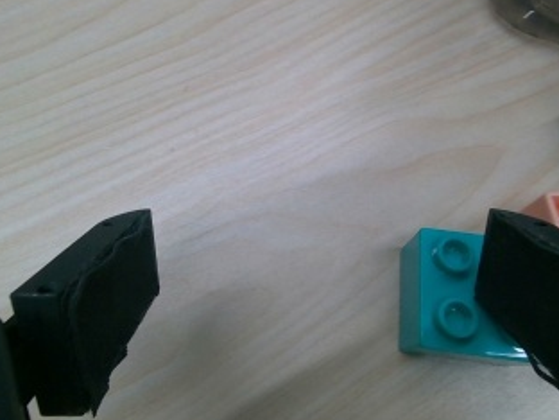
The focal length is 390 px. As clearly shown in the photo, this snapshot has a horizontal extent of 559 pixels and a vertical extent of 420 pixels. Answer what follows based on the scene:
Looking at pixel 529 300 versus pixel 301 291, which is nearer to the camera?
pixel 529 300

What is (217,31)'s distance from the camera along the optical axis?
16.1cm

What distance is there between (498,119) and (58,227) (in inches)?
6.30

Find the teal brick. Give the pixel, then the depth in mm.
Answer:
[452,295], 100 mm

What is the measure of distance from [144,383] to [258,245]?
0.170ft

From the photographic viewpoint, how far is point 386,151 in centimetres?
13.8

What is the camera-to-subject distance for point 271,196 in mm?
132

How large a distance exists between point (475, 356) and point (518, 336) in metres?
0.024

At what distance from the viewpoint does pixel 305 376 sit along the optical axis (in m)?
0.110

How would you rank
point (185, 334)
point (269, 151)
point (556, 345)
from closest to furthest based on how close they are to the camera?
point (556, 345) → point (185, 334) → point (269, 151)

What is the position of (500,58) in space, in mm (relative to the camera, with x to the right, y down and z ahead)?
(89, -61, 154)

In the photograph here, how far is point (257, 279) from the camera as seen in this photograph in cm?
12.1

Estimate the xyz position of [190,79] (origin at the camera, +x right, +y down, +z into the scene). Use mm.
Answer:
(-34, -51, 152)

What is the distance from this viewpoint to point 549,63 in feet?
0.499

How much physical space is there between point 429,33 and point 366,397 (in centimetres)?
14.0

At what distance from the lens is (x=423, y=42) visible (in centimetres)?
15.7

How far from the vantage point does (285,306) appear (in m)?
0.118

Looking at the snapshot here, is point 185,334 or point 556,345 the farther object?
point 185,334
